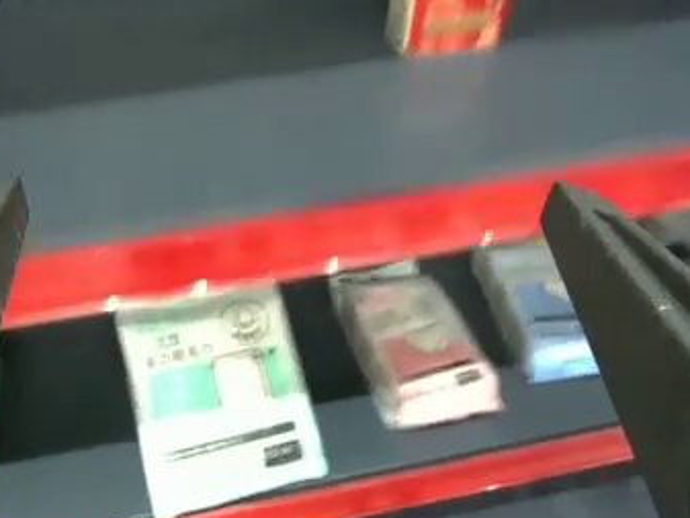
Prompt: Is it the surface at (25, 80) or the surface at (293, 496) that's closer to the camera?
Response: surface at (25, 80)

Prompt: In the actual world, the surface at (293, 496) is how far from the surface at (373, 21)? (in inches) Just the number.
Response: 17.4

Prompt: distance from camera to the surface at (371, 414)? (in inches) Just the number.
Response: 28.6

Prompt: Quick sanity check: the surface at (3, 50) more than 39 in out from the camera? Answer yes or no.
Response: No.

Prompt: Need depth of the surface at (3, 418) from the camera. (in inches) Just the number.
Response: 27.1

